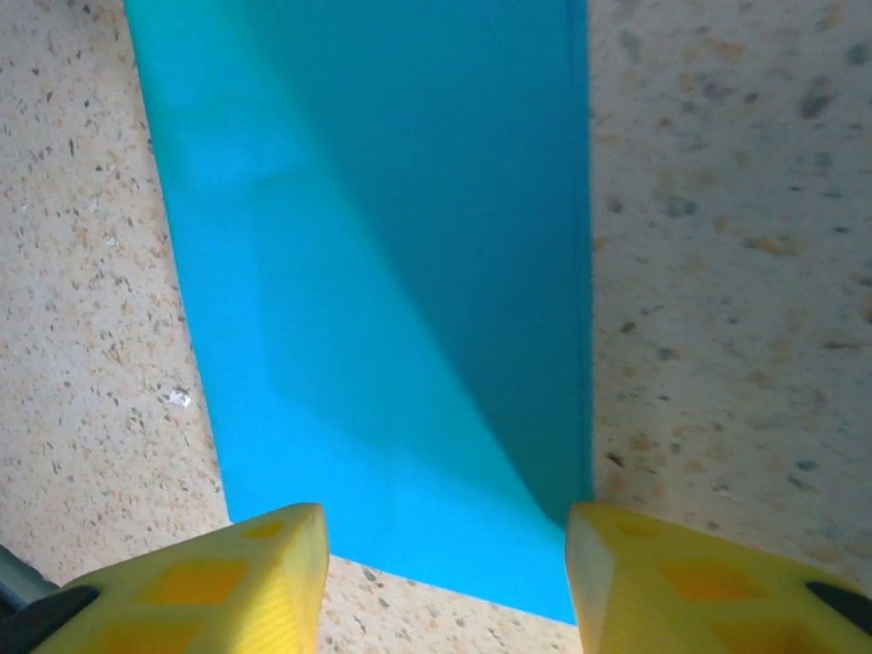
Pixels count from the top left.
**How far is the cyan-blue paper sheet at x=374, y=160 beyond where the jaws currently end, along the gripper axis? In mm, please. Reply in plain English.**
The gripper's remaining advance to be level with the cyan-blue paper sheet at x=374, y=160 is 30 millimeters.

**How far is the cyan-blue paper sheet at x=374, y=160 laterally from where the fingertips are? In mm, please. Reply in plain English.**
The TCP must translate sideways to align with the cyan-blue paper sheet at x=374, y=160, by 13 millimeters left.

